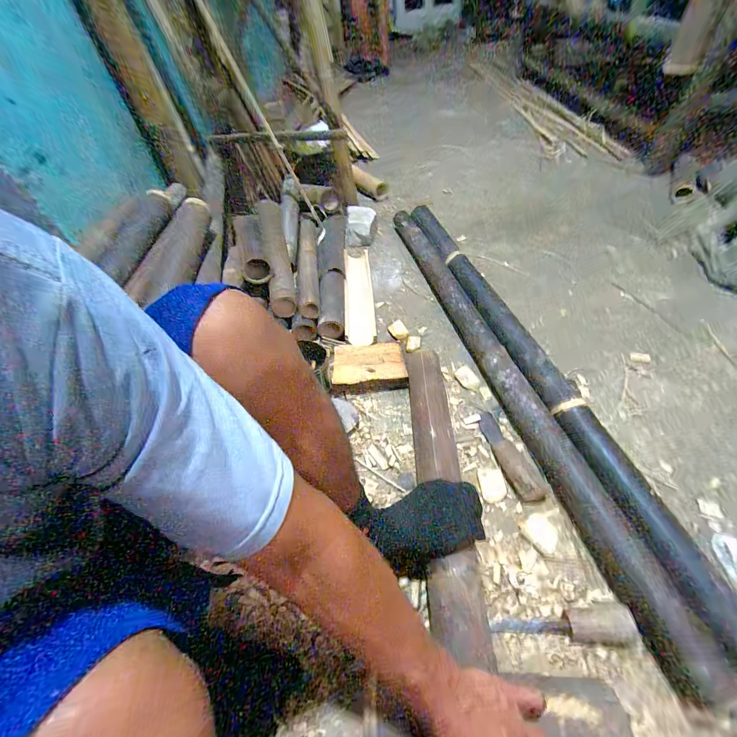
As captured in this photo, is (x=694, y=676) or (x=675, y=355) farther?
(x=675, y=355)

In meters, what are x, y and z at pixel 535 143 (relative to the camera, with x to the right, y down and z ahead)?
(0.610, -0.821, 1.224)

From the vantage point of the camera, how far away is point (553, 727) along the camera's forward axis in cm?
38.4

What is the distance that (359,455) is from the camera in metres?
0.668

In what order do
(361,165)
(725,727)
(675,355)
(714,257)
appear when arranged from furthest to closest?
1. (361,165)
2. (714,257)
3. (675,355)
4. (725,727)

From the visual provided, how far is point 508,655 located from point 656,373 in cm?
63.3

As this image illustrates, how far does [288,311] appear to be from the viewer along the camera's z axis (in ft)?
2.698

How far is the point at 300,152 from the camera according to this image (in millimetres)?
1188

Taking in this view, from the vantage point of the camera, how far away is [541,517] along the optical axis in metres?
0.569

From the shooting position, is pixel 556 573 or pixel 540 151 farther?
pixel 540 151

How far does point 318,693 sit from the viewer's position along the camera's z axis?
0.455 metres

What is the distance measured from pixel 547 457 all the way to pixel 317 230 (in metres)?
0.868

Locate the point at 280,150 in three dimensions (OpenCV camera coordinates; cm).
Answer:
(-27.1, -67.2, 103.5)

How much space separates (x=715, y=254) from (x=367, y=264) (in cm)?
93.0

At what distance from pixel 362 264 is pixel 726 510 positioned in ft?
3.224

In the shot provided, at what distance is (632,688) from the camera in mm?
435

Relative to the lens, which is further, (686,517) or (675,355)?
(675,355)

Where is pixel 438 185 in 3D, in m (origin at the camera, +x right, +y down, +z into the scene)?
(0.279, -0.729, 1.339)

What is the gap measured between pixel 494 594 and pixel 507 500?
0.149 metres

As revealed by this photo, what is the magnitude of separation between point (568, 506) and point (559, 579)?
0.373ft

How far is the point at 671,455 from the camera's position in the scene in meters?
0.618

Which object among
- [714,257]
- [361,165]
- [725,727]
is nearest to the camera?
[725,727]

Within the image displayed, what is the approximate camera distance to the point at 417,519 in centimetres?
50.9
